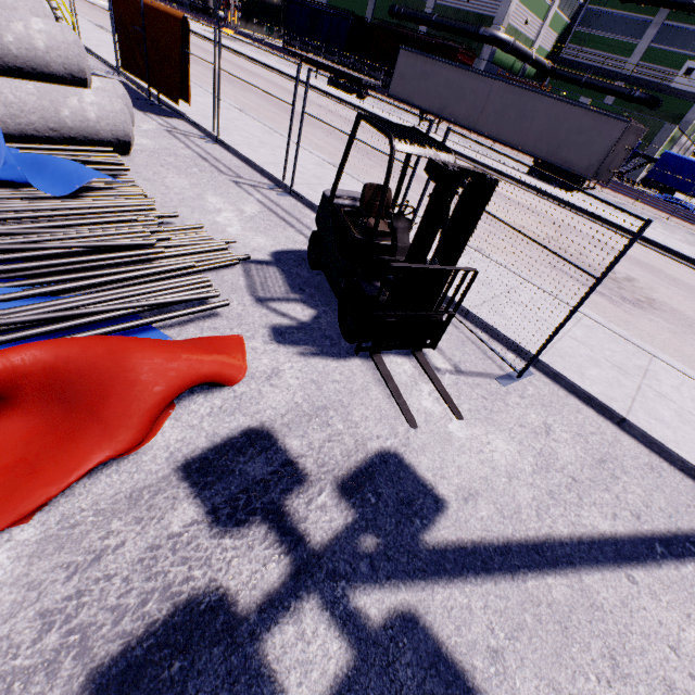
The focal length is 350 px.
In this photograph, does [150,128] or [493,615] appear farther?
[150,128]

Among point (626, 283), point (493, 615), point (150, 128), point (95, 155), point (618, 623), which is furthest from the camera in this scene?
point (626, 283)

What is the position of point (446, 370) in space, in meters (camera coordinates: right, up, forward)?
(1.29, -0.30, 4.52)

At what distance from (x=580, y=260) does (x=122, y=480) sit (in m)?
12.1

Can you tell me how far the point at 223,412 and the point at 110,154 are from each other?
5.76 metres

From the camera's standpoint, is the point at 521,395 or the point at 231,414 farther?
the point at 521,395

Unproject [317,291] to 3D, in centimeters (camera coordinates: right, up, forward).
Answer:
(-44, 82, 512)

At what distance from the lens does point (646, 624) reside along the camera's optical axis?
277 centimetres

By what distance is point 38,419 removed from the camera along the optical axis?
260 centimetres

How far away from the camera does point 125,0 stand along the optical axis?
966 cm

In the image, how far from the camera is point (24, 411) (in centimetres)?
260

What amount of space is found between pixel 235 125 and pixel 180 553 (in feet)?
38.1

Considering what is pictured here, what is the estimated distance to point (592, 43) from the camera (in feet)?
128

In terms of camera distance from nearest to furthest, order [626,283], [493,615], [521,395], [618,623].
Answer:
[493,615] → [618,623] → [521,395] → [626,283]

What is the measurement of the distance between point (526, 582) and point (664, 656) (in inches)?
42.8

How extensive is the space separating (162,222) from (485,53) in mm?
40843

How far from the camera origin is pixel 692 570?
10.7 ft

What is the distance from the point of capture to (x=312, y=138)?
13008 millimetres

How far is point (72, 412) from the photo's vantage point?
2.60 metres

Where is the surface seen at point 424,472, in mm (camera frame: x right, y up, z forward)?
(722, -1184, 3279)

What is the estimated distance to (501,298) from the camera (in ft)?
20.6

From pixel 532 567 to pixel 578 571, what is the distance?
441 mm

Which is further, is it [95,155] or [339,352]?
[95,155]
